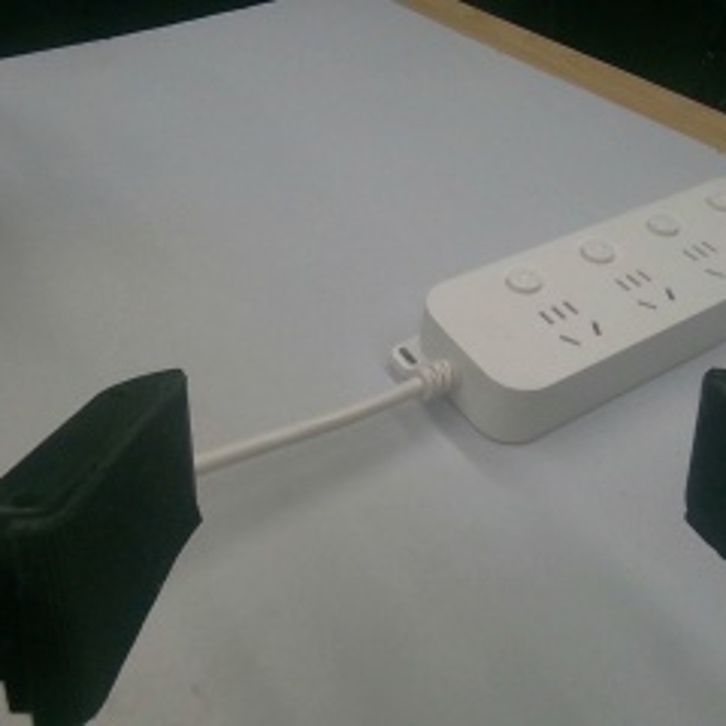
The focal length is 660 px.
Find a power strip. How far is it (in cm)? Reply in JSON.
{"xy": [558, 325], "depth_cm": 25.7}
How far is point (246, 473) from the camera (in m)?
0.243
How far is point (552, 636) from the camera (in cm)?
20.5
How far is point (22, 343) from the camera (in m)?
0.286
